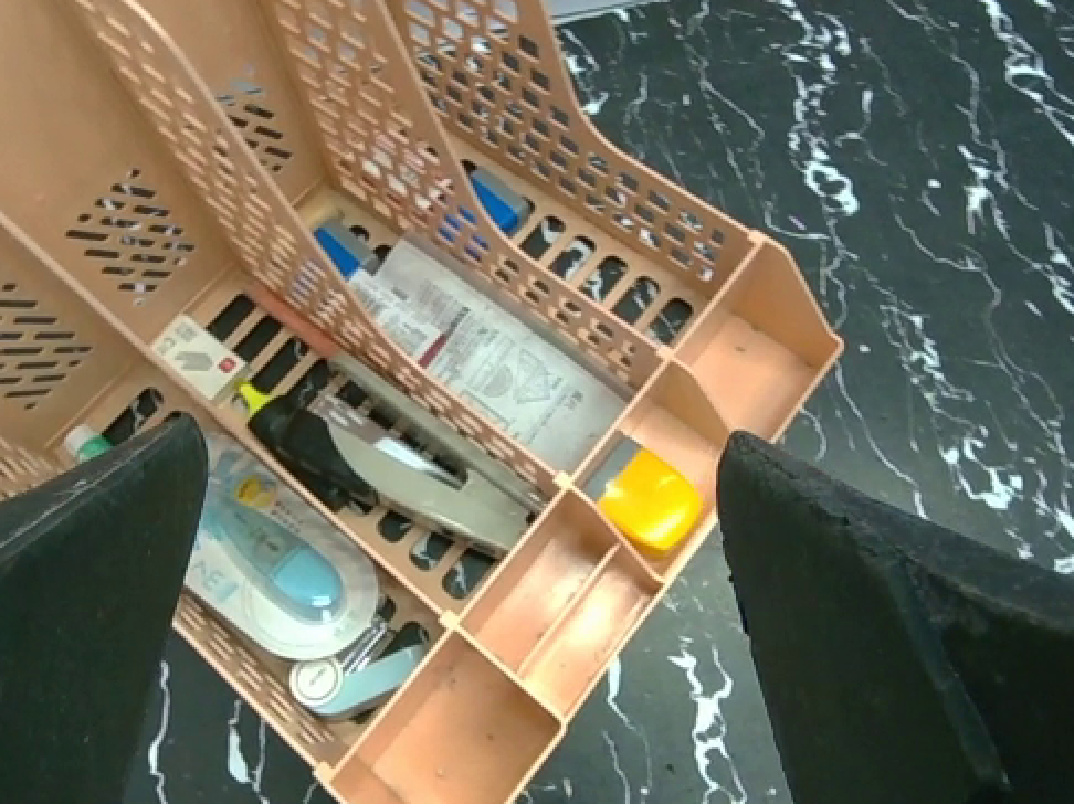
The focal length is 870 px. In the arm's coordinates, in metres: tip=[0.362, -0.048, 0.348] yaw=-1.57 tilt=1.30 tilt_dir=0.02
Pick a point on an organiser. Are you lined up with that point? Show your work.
Organiser: at (224, 43)
Where the gripper would land, going straight down: (501, 632)
Error right in the picture ≈ -0.130 m
Error up in the picture ≈ 0.259 m
Picture right, in the arm's axes = (cos(yaw), sin(yaw)) = (cos(-1.57), sin(-1.57)) = (0.001, -1.000)
Picture up, in the arm's axes = (-sin(yaw), cos(yaw)) = (1.000, 0.001)
Move = error right * picture right + error up * picture up = -0.130 * (0.001, -1.000) + 0.259 * (1.000, 0.001) = (0.259, 0.130) m
New position = tip + move = (0.362, -0.048) + (0.259, 0.130) = (0.621, 0.082) m
Distance to move = sqrt(0.259^2 + 0.130^2) = 0.290 m
Lined up (within 0.02 m)? 0.290 >= 0.02, so no
